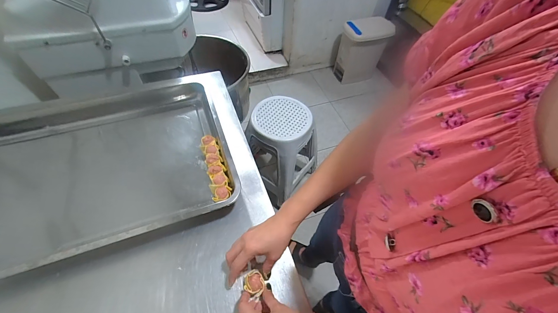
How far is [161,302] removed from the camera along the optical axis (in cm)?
40.4

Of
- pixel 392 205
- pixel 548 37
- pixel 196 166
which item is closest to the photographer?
pixel 548 37

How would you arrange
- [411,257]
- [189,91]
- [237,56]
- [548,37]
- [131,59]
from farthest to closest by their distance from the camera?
[237,56] → [131,59] → [189,91] → [411,257] → [548,37]

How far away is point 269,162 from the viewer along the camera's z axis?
1.55m

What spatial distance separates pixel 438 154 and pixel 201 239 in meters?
0.43

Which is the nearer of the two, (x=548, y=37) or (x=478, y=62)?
(x=548, y=37)

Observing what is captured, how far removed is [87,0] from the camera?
0.66 meters

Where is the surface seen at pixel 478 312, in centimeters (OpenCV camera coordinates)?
(12.4, 9.7, 15.0)

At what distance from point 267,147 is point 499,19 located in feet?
3.01

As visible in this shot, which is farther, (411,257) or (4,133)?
(4,133)

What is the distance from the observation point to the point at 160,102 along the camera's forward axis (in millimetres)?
658

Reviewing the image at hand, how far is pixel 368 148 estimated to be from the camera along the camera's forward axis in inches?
14.45

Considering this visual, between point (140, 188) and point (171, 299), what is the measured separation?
0.757 ft

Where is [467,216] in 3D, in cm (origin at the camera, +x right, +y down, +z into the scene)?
(13.4, 4.3, 17.2)

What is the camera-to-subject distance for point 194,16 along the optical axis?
2.16m

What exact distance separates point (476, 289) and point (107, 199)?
1.921ft

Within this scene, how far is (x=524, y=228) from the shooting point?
13.9 centimetres

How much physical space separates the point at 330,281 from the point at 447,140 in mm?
1131

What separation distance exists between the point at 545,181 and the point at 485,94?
6.9 centimetres

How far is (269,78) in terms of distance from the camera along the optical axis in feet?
6.43

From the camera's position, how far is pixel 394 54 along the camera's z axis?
5.913 feet

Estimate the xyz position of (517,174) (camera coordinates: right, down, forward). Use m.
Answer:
(0.142, 0.011, 0.144)

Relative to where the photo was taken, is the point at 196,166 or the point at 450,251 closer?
the point at 450,251
